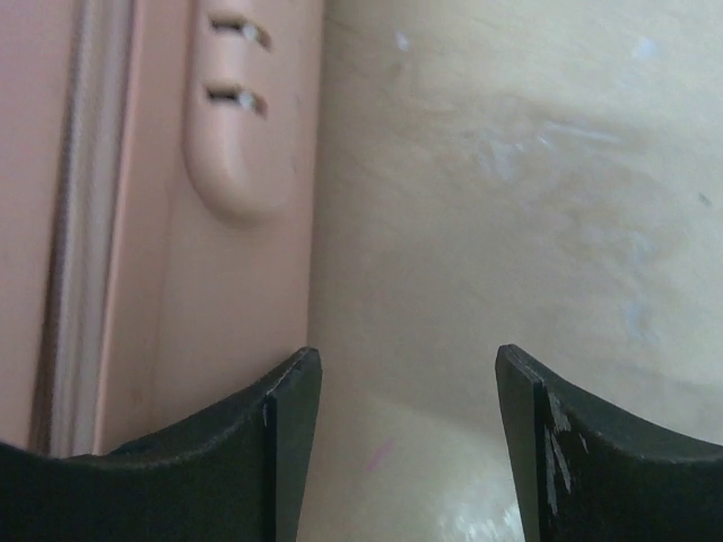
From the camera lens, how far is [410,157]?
186mm

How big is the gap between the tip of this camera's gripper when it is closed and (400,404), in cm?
3.6

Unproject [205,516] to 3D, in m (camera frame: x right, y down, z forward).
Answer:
(-0.021, 0.033, 0.068)

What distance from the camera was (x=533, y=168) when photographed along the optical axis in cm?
16.2

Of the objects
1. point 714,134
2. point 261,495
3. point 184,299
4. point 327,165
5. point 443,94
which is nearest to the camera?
point 261,495

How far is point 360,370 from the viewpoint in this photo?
0.610 feet

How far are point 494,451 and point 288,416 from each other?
82 mm

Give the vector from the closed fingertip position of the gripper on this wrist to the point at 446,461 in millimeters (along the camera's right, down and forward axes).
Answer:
(15, 37, 18)

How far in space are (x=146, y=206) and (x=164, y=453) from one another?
0.184 feet

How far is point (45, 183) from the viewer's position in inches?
3.86

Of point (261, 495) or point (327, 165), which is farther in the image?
point (327, 165)

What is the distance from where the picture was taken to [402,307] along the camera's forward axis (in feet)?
0.591

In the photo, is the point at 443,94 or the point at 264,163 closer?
the point at 264,163

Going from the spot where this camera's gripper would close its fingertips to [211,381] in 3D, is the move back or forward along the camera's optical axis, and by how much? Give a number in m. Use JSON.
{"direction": "back", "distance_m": 0.028}

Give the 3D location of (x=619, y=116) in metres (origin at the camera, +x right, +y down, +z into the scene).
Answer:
(0.083, -0.050, 0.150)

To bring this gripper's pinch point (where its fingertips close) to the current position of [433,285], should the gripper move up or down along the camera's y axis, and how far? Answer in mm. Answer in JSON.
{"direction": "up", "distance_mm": 23}

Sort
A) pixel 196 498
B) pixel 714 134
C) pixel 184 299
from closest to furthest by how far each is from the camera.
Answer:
pixel 196 498, pixel 184 299, pixel 714 134

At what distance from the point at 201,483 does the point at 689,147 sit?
0.155m

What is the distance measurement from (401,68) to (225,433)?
6.18 inches

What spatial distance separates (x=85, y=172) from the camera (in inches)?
4.00

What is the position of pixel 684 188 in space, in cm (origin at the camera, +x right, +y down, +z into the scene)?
(9.8, -2.5, 13.9)

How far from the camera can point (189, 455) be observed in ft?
0.224

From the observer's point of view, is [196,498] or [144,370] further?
[144,370]

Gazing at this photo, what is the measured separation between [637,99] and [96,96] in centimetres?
14.9

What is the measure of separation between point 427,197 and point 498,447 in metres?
0.091

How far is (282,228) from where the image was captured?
0.136 m

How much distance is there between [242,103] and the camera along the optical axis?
12.0 centimetres
